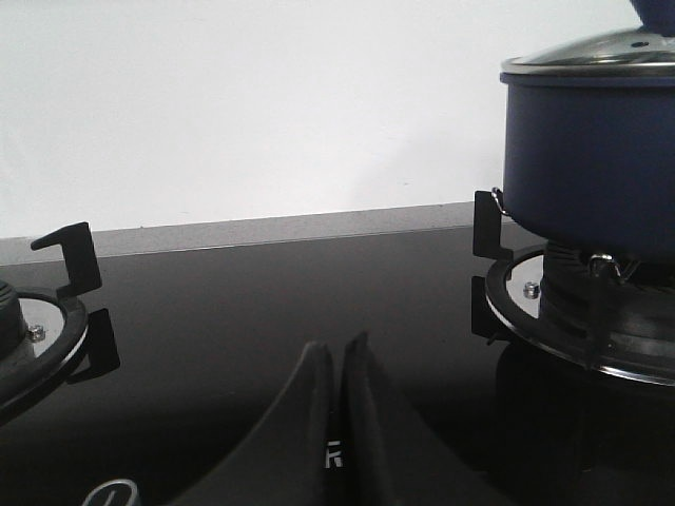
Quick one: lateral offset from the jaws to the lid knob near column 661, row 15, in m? right 0.168 m
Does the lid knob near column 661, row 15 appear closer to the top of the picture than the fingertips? yes
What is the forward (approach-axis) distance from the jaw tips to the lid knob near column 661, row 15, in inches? about 7.4 in
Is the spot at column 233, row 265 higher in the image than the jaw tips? yes
